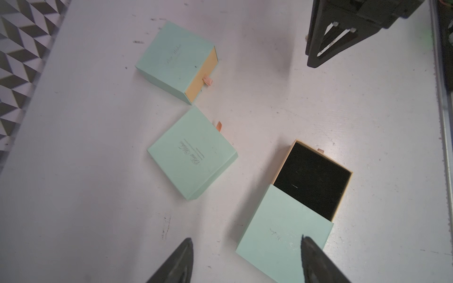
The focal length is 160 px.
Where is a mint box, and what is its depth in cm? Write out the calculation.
Pixel: (299, 203)
Edge pixels: (263, 197), (328, 234)
Span in pixels = sqrt((328 - 263)^2 + (234 - 197)^2) = 75 px
Real span: about 8.9 cm
Distance from the camera = focal length * real span / span in pixels = 160 * 8.9 / 75 = 19.0 cm
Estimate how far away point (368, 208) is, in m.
0.228
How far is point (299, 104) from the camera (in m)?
0.258
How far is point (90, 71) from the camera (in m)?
0.280
